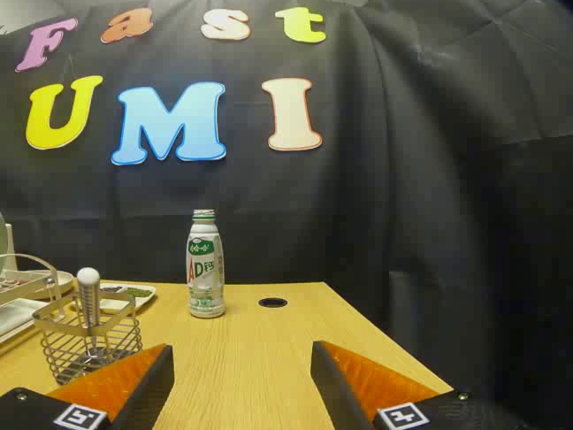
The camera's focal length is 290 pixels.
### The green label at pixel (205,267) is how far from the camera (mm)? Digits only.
431

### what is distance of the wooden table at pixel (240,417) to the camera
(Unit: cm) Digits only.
17.6

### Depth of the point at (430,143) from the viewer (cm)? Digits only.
72.7

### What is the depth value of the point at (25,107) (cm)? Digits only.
65.7

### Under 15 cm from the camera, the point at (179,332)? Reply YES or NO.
NO

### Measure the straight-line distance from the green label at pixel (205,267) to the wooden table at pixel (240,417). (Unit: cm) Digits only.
28.7

